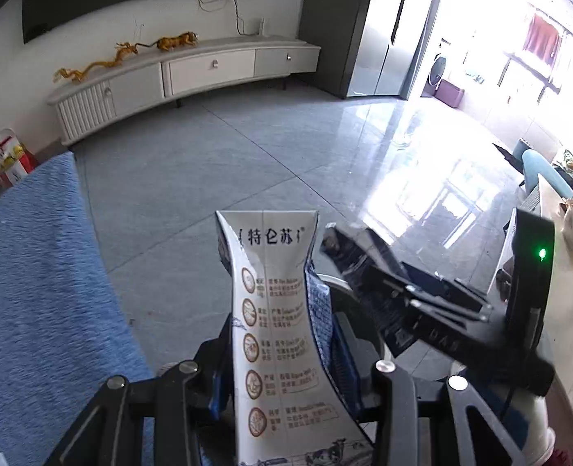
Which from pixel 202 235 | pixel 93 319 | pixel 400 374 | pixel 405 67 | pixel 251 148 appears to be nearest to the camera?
pixel 400 374

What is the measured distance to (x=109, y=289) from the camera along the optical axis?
0.176m

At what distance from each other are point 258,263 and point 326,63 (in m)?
2.000

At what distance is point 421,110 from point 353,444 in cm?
263.8

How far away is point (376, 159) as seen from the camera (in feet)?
3.869

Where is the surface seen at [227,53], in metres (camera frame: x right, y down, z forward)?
(-0.344, -1.065, 1.175)

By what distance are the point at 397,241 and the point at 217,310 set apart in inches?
25.49

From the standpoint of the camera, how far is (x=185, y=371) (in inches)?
2.62

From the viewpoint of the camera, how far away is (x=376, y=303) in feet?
0.606

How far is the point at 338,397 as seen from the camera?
0.225ft

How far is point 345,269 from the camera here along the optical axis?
0.669 feet

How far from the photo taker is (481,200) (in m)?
1.186

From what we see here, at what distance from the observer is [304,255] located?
10.9cm

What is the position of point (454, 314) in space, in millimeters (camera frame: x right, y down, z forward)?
(114, 53, 136)

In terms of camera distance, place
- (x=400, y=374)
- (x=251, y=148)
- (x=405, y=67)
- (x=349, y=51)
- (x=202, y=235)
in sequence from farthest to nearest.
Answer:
(x=405, y=67) > (x=349, y=51) > (x=251, y=148) > (x=202, y=235) > (x=400, y=374)

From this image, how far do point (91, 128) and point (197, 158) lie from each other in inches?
26.97

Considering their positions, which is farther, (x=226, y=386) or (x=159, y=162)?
(x=159, y=162)

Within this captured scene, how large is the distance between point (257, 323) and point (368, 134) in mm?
1498

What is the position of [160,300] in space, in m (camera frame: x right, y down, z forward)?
(-0.341, 0.177, 0.603)

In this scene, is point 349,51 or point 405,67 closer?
point 349,51

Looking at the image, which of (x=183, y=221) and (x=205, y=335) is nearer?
(x=205, y=335)

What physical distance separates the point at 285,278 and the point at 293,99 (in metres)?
1.712

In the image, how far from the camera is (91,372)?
0.117 m
